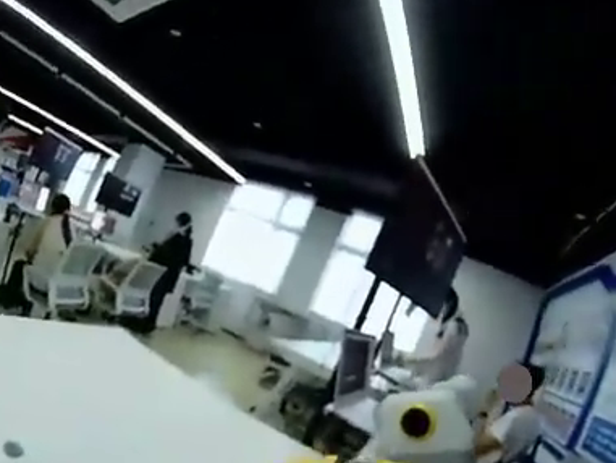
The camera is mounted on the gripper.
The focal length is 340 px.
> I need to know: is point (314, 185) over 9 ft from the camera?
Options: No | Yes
Yes
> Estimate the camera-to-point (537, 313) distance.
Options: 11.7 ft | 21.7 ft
11.7 ft
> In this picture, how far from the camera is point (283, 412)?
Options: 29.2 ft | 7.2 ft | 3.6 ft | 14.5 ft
7.2 ft
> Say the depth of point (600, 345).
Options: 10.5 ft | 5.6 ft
5.6 ft
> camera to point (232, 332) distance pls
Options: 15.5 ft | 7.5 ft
15.5 ft
